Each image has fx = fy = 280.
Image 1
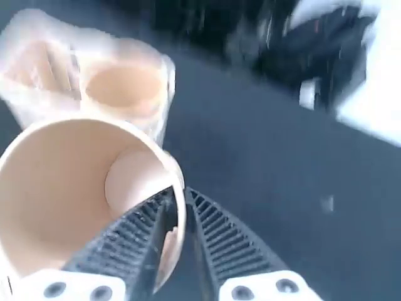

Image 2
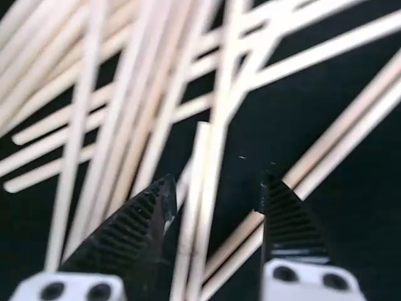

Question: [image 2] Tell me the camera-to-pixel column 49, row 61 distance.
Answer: ~10.9 centimetres

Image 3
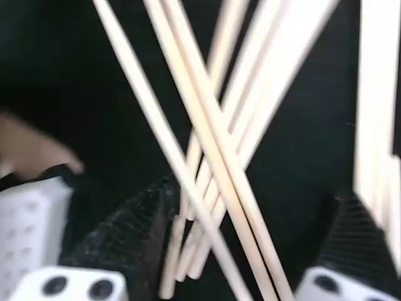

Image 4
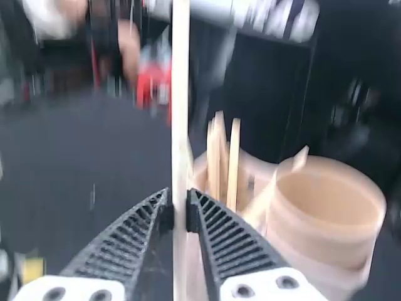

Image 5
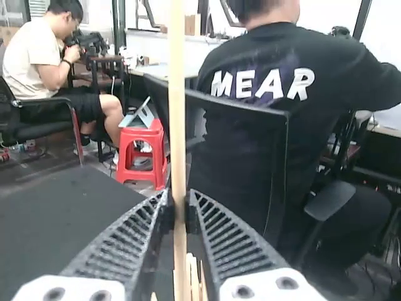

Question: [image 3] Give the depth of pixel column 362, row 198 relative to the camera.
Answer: ~11.6 centimetres

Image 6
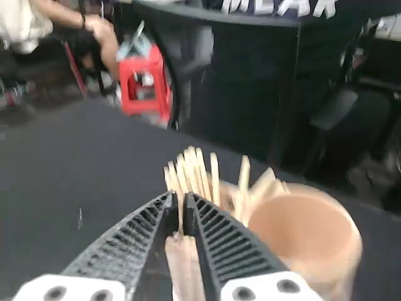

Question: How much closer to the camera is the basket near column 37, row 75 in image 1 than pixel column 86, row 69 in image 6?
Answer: 152.3 centimetres

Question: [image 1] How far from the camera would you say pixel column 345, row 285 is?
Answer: ~36.1 centimetres

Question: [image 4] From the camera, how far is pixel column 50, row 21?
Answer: ~153.5 centimetres

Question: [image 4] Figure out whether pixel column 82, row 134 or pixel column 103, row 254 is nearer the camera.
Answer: Pixel column 103, row 254

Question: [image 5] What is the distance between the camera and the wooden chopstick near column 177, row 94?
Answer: ~12.4 centimetres

